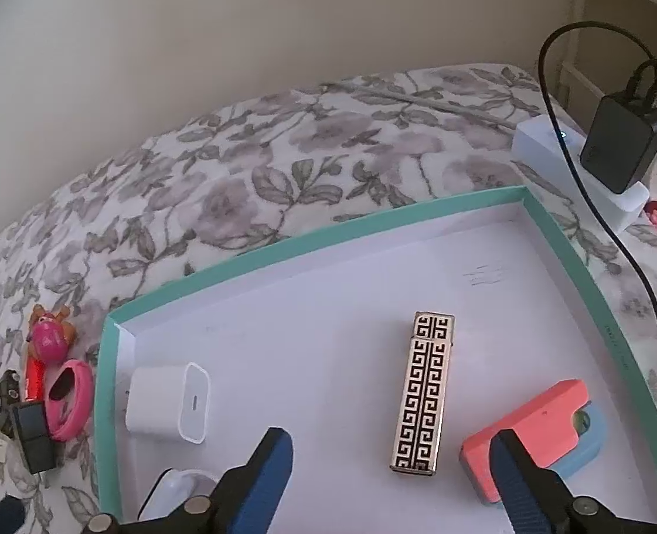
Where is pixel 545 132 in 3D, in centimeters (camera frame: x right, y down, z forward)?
(16.2, -11.6, 23.4)

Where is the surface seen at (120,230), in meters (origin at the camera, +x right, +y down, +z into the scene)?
(-0.203, -0.045, 0.310)

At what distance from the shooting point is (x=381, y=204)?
25.2cm

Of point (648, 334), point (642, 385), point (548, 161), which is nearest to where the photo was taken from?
point (642, 385)

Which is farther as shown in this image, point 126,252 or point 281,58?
point 281,58

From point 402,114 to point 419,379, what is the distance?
26.0 centimetres

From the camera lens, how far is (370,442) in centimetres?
15.7

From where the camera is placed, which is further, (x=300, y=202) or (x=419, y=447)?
(x=300, y=202)

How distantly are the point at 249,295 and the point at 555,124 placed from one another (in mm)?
219

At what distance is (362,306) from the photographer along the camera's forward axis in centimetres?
20.2

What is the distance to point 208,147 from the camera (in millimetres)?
359

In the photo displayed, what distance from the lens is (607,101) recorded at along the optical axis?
0.16 meters

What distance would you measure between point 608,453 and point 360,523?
0.431 ft

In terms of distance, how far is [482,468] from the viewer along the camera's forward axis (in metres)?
0.12

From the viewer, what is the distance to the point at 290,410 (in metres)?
0.18

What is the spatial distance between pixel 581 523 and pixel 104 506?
0.709ft

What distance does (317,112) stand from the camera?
1.147ft

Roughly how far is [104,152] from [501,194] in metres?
0.55

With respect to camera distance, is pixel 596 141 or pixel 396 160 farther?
pixel 396 160

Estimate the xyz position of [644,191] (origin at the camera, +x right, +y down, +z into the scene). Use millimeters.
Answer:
(224, -71, 186)

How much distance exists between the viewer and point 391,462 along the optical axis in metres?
0.14

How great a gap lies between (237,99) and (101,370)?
15.26 inches

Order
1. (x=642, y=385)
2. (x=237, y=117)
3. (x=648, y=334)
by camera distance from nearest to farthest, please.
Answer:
(x=642, y=385)
(x=648, y=334)
(x=237, y=117)
